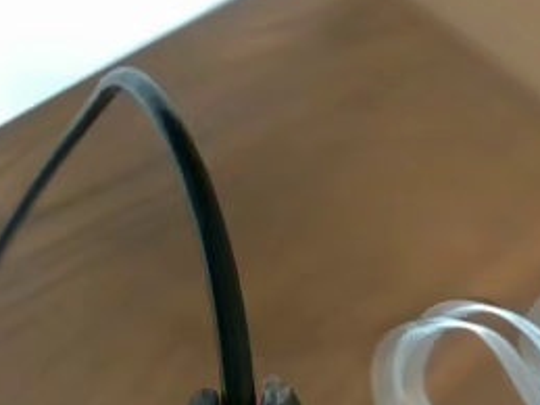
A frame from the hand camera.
- Can you tell how far the spot at pixel 405,178 is from the camera? Use mm.
- About 496 millimetres.
- Please report the distance between the lens and the spot at pixel 226,32. Use mm.
- About 585 millimetres.
- For the log: distance between the spot at pixel 226,32 and the spot at pixel 42,268? Use mm.
- About 258 millimetres.
- Out of the spot at pixel 26,184 and the spot at pixel 447,362, which is closer in?
- The spot at pixel 447,362.
